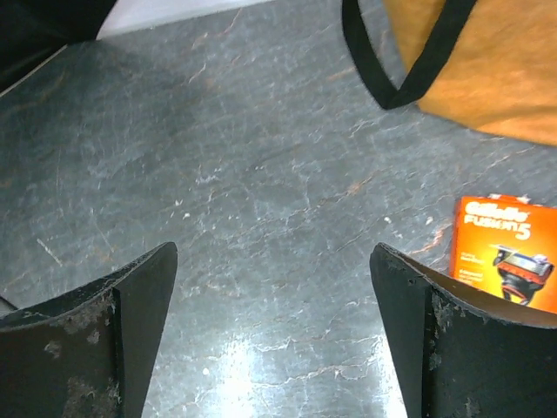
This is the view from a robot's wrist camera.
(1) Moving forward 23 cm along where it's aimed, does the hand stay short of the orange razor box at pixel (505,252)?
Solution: No.
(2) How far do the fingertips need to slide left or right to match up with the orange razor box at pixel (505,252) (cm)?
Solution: right 24.3
